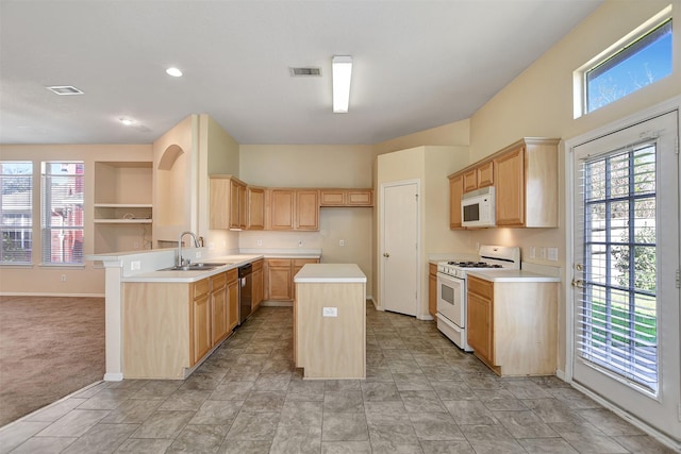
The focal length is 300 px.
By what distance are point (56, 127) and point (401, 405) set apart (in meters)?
6.60

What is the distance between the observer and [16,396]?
2467mm

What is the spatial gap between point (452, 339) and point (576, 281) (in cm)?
150

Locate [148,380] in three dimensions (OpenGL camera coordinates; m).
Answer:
(-1.75, -1.40, -2.73)

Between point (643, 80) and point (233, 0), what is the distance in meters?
3.00

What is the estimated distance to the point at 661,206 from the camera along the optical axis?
1.90 m

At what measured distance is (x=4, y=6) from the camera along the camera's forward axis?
2.30 metres

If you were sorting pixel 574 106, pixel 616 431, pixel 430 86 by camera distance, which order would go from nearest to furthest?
pixel 616 431, pixel 574 106, pixel 430 86

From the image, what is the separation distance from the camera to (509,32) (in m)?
2.61

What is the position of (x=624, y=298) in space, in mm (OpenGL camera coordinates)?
(2026, -509, -2139)

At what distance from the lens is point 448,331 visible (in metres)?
3.70

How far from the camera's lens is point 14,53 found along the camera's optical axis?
293 centimetres

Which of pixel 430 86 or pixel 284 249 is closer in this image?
pixel 430 86

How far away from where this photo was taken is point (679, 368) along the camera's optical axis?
1.80m

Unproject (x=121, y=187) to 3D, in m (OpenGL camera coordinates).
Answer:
(-4.70, 0.85, -6.44)

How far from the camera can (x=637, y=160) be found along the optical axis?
2045mm

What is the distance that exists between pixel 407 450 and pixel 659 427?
1628 millimetres

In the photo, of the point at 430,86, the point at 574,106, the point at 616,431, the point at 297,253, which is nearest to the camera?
the point at 616,431

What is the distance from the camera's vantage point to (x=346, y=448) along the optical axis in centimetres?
184

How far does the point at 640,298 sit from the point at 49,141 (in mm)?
8888

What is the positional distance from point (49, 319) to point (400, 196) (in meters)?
5.73

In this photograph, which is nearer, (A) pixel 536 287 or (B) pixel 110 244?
(A) pixel 536 287

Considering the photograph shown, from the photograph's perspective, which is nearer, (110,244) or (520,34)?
(520,34)
